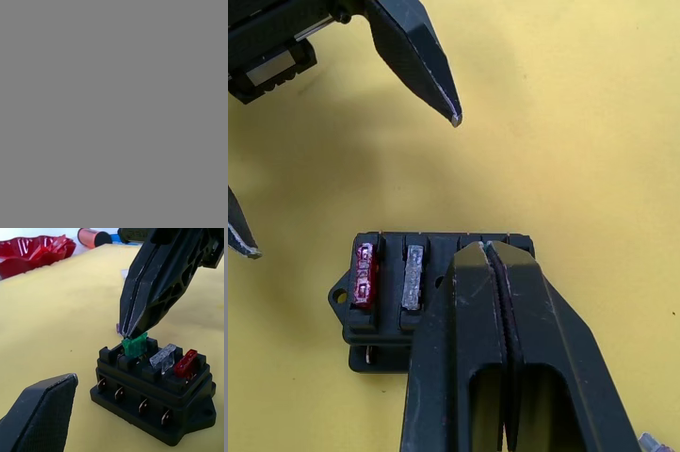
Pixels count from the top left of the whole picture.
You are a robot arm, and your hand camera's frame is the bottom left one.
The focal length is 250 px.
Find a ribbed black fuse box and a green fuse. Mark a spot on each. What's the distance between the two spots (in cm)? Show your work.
Ribbed black fuse box: at (153, 389), depth ≈ 13.0 cm
Green fuse: at (135, 345), depth ≈ 14.1 cm
Offset across the image ≈ 2.5 cm
Depth offset = 14.1 - 13.0 = 1.1 cm
Total distance = sqrt(offset across the image^2 + depth offset^2) = sqrt(2.5^2 + 1.1^2) = 2.7 cm
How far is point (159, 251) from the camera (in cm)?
13.3
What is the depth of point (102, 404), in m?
0.155
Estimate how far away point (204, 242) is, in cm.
13.9
